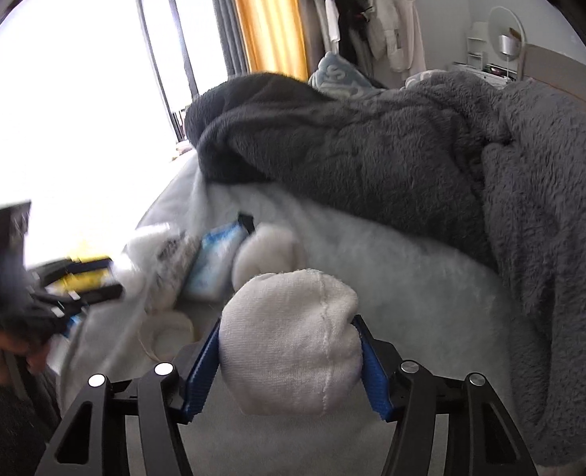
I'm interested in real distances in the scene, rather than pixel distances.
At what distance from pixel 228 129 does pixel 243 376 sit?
0.315 m

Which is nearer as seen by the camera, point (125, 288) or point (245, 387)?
point (245, 387)

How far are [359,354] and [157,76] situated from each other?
2.597m

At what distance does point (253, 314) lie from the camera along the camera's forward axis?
9.9 cm

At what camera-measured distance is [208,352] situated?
0.284 ft

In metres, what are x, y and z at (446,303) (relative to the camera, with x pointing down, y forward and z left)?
(0.055, 0.179, -0.135)

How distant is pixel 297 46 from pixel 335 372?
207.0 centimetres

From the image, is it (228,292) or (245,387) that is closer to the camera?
(245,387)

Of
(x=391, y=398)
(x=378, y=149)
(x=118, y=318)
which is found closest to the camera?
(x=391, y=398)

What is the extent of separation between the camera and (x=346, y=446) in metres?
0.107

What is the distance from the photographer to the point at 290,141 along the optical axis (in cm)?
30.0

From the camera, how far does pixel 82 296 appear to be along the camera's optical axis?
0.464 feet

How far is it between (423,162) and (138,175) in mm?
1897

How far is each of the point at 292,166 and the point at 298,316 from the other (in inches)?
9.33

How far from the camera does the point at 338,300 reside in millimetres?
103

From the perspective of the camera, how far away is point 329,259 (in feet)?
0.781

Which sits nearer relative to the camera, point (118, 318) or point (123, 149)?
point (118, 318)

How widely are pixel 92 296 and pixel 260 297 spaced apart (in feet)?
0.528

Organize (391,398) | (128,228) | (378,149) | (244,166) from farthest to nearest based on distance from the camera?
(128,228) > (244,166) > (378,149) > (391,398)

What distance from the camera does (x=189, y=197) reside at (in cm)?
36.8

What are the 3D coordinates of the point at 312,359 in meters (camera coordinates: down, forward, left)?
(0.047, 0.086, -0.008)

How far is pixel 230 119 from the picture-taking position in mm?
310

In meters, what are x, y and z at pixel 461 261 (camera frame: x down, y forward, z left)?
(0.022, 0.214, -0.178)
